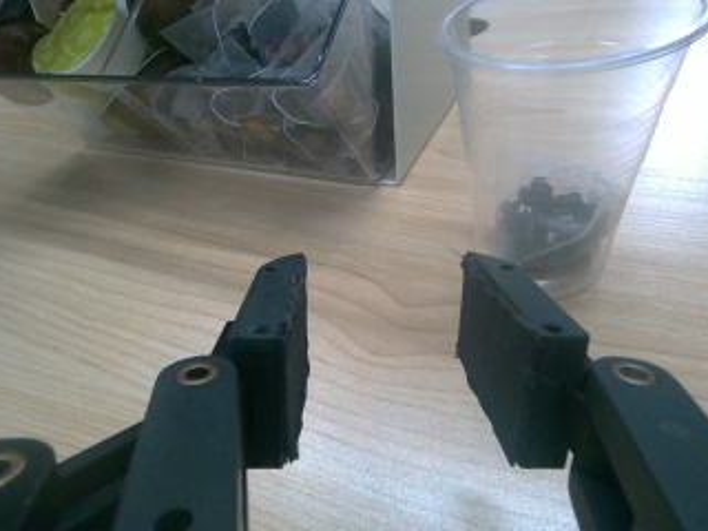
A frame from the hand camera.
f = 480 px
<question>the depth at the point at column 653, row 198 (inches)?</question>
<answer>~8.3 in</answer>
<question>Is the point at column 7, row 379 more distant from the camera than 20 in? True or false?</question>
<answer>false</answer>
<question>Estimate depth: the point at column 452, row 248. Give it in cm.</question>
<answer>~21.1 cm</answer>
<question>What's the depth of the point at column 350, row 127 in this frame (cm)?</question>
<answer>~21.3 cm</answer>
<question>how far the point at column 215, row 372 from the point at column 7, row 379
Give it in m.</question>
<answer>~0.189 m</answer>
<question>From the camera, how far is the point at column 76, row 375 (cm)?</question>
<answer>~19.8 cm</answer>
